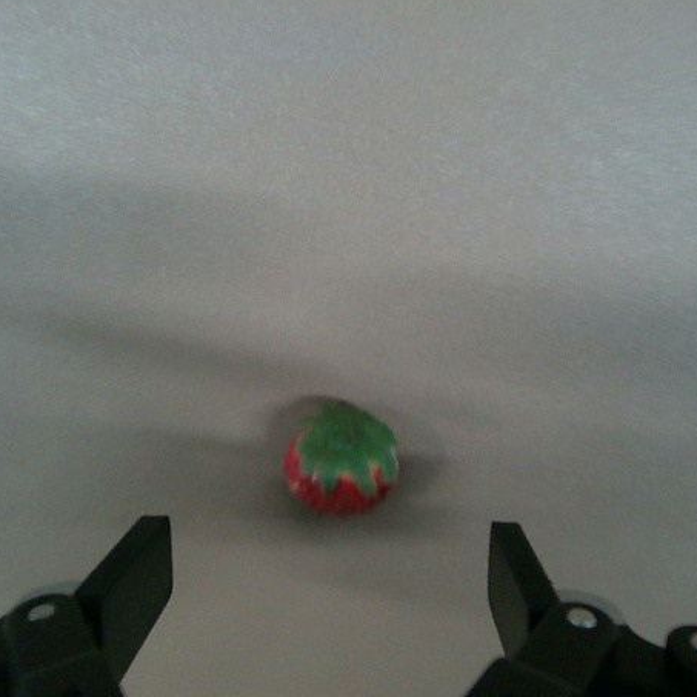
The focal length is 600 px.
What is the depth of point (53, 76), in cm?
16.0
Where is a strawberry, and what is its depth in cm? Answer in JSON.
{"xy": [340, 459], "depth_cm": 16.7}
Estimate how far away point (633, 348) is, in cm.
17.6
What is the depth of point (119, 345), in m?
0.176
